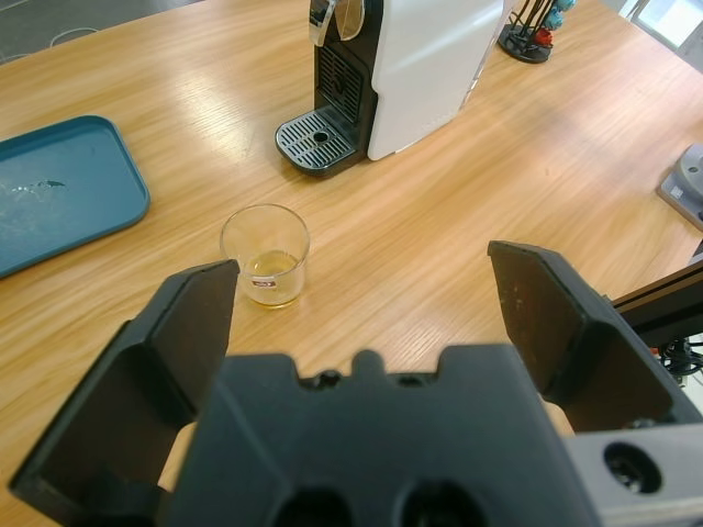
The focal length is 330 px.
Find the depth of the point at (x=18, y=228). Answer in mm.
320 mm
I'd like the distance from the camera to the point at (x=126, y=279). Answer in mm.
321 mm
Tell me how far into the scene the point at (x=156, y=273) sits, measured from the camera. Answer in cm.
32.8 cm
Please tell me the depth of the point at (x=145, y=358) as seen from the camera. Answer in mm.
73 mm
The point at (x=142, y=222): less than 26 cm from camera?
no
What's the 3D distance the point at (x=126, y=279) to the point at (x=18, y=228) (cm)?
12.7 cm
